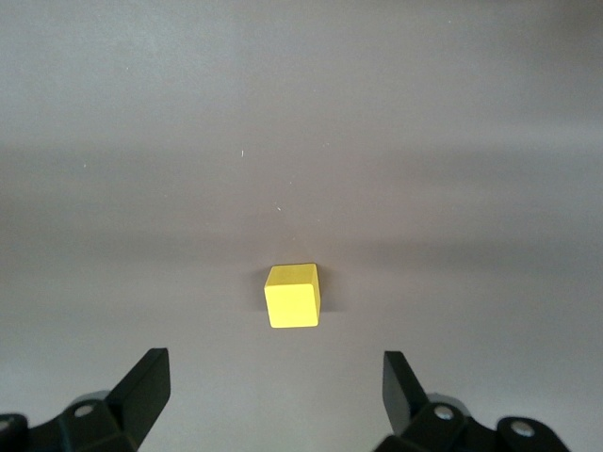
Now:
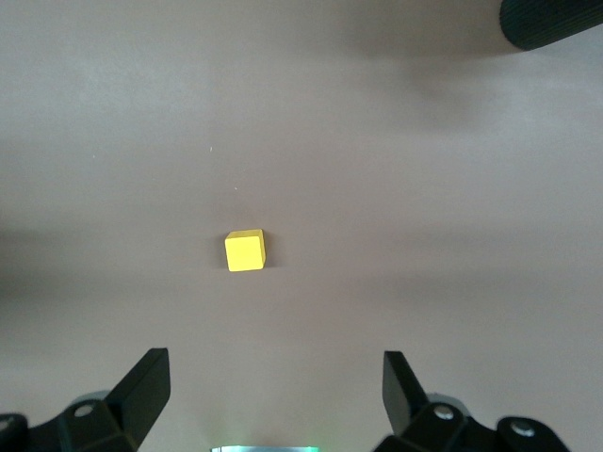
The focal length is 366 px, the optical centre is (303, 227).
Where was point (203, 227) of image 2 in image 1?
[234, 259]
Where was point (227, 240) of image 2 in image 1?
[268, 287]
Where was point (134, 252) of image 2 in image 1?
[147, 288]
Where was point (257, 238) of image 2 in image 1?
[310, 287]
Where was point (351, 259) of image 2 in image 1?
[442, 305]
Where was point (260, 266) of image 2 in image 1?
[314, 323]
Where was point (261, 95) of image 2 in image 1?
[316, 69]
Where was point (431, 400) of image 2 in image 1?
on the gripper
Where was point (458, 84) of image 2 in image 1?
out of view
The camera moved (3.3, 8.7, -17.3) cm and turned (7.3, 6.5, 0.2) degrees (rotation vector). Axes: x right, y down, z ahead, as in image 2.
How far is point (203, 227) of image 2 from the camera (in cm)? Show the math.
In image 1: (234, 259)
Lens distortion: small
Without the rotation = (234, 259) rotated by (-7.3, -6.5, -0.2) degrees = (188, 309)
Shift in y = 309 - 227 = 82 px
Pixels from centre = 309 - 227 = 82 px
Depth = (focal length * move down - pixels from centre * move ahead) / shift = (366 * 8.7 - 82 * (-17.3)) / 82 = (3184.2 - (-1418.6)) / 82 = 4602.8 / 82 = 56.1 cm
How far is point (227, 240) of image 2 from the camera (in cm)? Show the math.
In image 1: (268, 287)
Lens distortion: small
Without the rotation = (268, 287) rotated by (-7.3, -6.5, -0.2) degrees = (224, 338)
Shift in y = 338 - 240 = 98 px
Pixels from centre = 338 - 227 = 111 px
Depth = (focal length * move down - pixels from centre * move ahead) / shift = (366 * 8.7 - 111 * (-17.3)) / 98 = (3184.2 - (-1920.3)) / 98 = 5104.5 / 98 = 52.1 cm
